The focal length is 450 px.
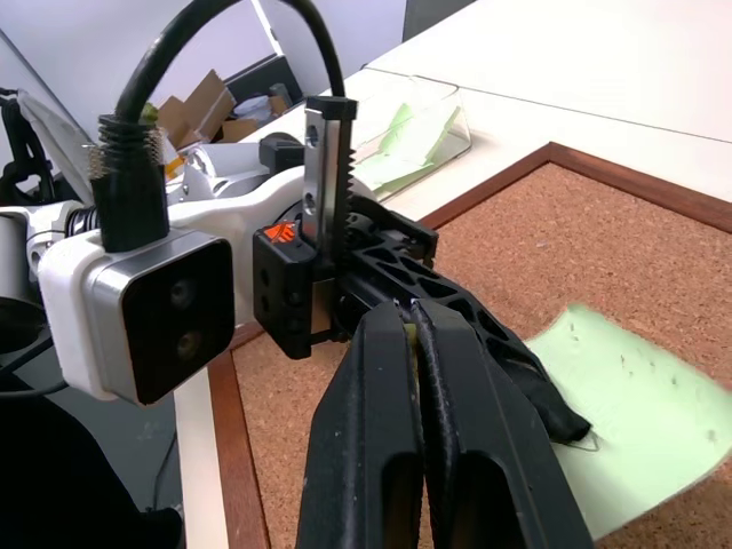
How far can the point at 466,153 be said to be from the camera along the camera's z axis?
38.6 centimetres

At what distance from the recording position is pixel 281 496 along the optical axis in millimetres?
203

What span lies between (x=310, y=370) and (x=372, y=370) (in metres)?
0.20

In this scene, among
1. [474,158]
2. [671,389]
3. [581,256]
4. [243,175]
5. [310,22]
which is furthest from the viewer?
[474,158]

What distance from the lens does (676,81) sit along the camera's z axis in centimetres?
34.1

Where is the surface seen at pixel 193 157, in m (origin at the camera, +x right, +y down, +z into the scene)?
(-0.075, -0.053, 0.202)

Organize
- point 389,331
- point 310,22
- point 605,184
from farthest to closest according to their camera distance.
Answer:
1. point 605,184
2. point 310,22
3. point 389,331

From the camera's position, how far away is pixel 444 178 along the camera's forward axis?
37.1cm

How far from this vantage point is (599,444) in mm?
93

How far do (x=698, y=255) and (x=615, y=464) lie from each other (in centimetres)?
16.6

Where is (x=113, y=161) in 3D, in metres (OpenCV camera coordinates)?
(-0.061, -0.028, 0.110)

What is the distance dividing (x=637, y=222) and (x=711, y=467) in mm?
186

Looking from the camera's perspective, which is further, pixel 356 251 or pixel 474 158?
pixel 474 158

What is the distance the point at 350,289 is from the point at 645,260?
0.539 ft

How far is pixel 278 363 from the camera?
26.9cm

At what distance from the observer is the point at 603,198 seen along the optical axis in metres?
0.26

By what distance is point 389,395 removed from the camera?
0.06 meters

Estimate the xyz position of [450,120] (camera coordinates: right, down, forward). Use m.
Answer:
(0.074, -0.128, 0.375)

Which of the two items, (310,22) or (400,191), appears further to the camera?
(400,191)

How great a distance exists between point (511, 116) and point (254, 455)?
348 millimetres

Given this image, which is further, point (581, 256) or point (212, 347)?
point (581, 256)

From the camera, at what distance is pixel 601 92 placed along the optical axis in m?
0.37
